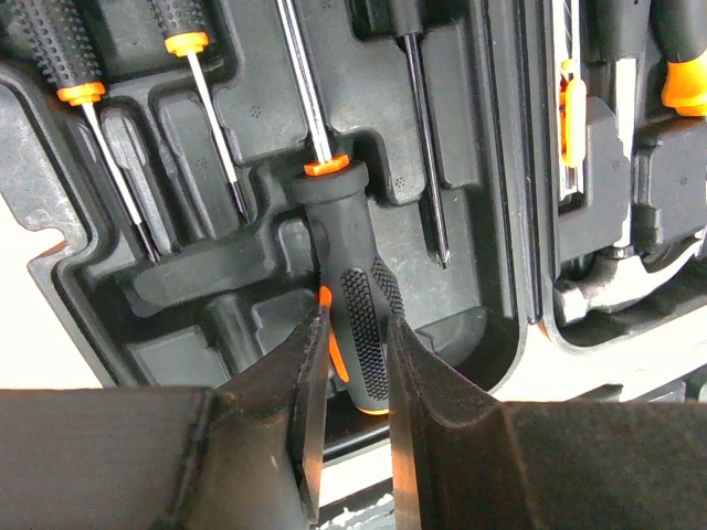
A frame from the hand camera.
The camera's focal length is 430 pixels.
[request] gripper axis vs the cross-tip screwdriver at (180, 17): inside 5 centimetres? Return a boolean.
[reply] false
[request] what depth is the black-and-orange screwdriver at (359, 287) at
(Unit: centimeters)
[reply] Around 14.2 centimetres.
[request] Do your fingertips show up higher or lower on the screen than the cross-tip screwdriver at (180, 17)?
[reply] Lower.
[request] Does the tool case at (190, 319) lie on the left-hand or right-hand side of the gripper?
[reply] Left.
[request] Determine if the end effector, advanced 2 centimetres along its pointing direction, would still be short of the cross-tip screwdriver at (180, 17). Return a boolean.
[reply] true
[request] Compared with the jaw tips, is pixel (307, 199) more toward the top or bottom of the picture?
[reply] Top.
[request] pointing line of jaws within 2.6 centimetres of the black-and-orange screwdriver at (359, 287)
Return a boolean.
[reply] true
